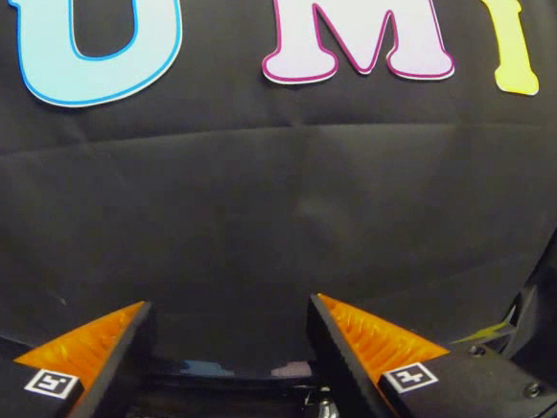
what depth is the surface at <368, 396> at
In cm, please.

Around 7.7 cm

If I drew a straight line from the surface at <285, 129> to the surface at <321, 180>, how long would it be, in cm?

Around 10.8 cm

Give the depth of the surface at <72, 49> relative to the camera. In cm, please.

Around 32.4 cm

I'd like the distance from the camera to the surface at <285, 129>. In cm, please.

Around 44.4 cm

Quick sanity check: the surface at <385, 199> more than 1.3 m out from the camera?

No

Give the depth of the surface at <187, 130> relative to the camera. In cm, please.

Around 41.6 cm

